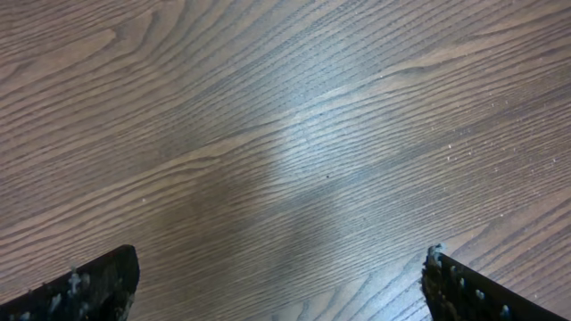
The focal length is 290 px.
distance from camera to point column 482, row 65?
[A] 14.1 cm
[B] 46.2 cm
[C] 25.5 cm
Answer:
C
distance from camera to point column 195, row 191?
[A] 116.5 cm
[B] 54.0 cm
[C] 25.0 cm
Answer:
C
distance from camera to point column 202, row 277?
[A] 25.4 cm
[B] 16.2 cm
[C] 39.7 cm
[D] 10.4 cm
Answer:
A
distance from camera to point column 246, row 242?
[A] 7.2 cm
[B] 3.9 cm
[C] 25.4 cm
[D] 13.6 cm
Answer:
C
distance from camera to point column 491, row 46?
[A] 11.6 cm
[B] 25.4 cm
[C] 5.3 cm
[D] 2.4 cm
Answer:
B
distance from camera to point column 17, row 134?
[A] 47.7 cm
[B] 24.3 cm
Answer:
B
